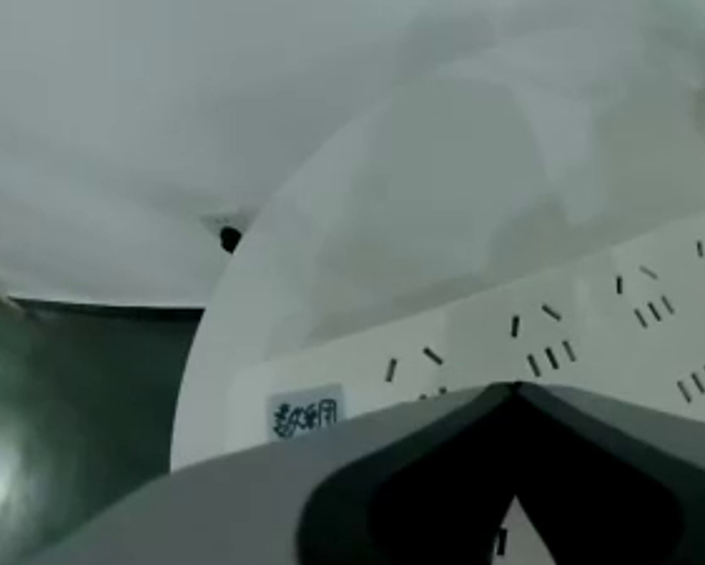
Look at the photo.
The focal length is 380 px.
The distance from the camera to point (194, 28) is 38.0 centimeters.
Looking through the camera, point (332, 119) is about 43.8 centimeters away.
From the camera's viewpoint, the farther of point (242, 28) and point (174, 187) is point (174, 187).
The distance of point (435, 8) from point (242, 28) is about 21.0 centimeters.
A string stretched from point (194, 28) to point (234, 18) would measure 5.4 centimeters.
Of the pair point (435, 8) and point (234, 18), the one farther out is point (234, 18).
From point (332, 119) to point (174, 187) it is 31.5 centimeters.
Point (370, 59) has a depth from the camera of 36.4 centimeters.
